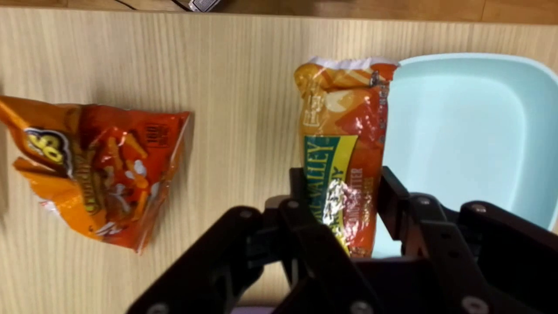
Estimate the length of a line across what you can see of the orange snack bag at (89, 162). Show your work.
Physical span ~ 8.7 cm
Edges: (83, 235), (95, 104)
Apparent span = sqrt((95 - 83)**2 + (235 - 104)**2) = 132 px
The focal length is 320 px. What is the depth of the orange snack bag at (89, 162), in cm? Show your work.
Depth = focal length * physical span / apparent span = 320 * 8.7 / 132 = 21.1 cm
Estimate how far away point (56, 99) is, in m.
0.240
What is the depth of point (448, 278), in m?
0.080
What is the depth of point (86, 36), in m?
0.232
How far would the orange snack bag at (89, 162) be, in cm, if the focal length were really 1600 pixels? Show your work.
Depth = focal length * physical span / apparent span = 1600 * 8.7 / 132 = 105.5 cm
